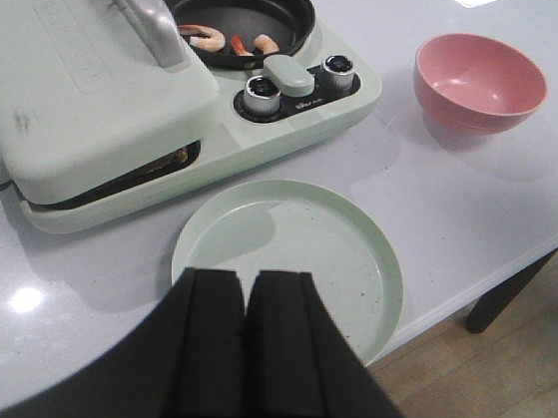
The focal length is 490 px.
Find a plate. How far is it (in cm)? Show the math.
Position in the image: (288, 225)
Edge pixels: (196, 212), (401, 300)
Size in pixels = √((401 − 196)² + (300 − 212)²) = 223 px
Physical size ≈ 18.3 cm
Depth = focal length × physical size ÷ size in pixels = 490 × 18.3 ÷ 223 = 40.2 cm
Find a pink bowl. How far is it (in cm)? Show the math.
Position in the image: (477, 86)
Edge pixels: (414, 84), (546, 84)
Size in pixels = 546 − 414 = 132 px
Physical size ≈ 14.4 cm
Depth = focal length × physical size ÷ size in pixels = 490 × 14.4 ÷ 132 = 53.5 cm
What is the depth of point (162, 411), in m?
0.066
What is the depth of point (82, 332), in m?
0.372
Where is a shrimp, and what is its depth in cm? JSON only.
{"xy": [213, 41], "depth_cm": 50.4}
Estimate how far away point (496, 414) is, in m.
1.107
